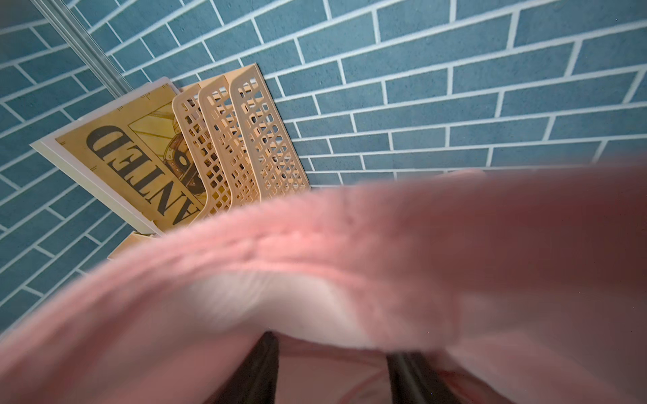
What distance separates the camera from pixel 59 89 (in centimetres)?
47.9

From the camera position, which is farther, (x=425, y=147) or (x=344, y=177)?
(x=344, y=177)

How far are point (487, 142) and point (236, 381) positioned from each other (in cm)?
44.0

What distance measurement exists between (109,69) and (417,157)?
2.341 feet

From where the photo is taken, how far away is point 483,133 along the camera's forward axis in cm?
35.9

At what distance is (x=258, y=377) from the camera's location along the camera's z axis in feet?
0.24

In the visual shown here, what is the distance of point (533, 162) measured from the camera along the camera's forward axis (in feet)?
1.17

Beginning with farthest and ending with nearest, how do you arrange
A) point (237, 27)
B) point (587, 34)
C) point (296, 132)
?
1. point (296, 132)
2. point (237, 27)
3. point (587, 34)

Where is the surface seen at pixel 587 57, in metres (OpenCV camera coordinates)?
(0.302, -0.165, 0.263)

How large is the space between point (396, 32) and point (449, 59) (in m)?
0.08

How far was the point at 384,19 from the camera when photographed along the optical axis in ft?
1.01

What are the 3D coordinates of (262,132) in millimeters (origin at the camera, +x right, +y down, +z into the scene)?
(-124, -140, 442)

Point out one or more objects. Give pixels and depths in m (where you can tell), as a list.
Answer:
- peach file rack [248, 138]
- blue brick wall [455, 87]: 0.333 m
- yellow book [133, 154]: 0.417 m
- pink cap [350, 244]

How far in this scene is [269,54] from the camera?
39.4 centimetres

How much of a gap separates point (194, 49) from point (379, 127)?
1.240 feet

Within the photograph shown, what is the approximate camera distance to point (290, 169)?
1.732ft

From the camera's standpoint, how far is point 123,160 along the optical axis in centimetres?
40.5

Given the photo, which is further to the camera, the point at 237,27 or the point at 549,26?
the point at 237,27
